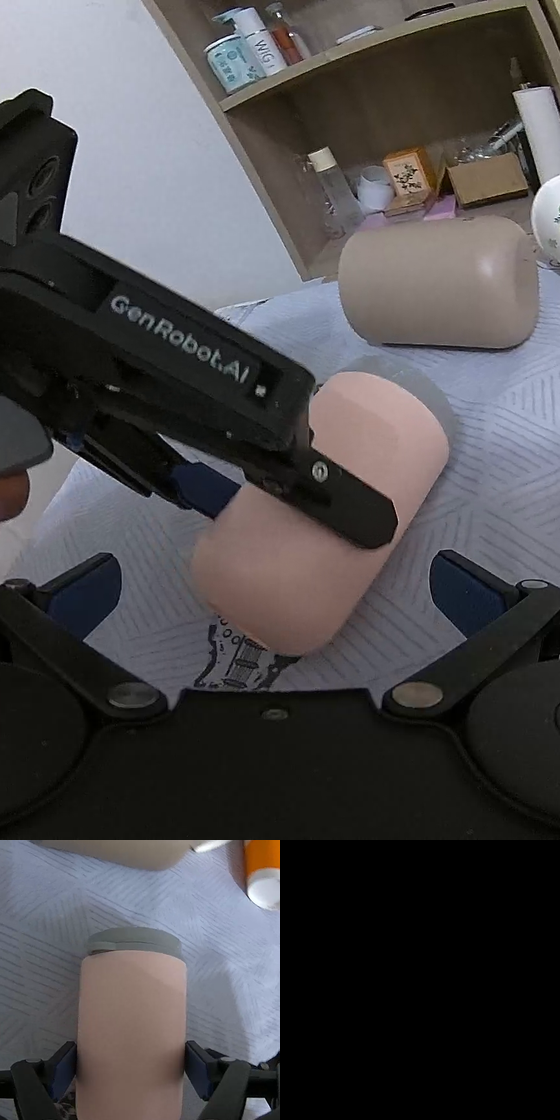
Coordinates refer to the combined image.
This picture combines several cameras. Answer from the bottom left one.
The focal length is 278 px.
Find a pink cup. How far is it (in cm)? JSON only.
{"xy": [131, 1035], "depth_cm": 12.2}
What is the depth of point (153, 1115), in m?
0.12
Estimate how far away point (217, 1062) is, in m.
0.10
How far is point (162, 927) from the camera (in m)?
0.22
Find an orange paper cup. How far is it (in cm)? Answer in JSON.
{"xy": [271, 850], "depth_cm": 24.6}
